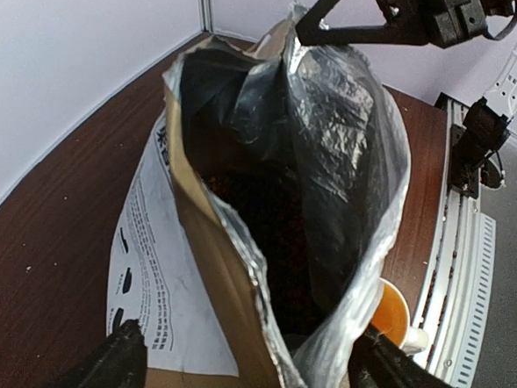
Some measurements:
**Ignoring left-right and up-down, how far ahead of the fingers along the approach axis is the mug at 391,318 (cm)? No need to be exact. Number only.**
12

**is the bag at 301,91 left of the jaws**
No

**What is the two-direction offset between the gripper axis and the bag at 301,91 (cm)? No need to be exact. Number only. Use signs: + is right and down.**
[+4, -7]

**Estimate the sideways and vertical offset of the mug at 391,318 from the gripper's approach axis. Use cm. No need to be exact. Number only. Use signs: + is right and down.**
[+15, +14]

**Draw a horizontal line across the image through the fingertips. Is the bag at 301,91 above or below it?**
Above

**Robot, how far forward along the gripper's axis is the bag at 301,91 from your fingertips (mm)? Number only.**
138

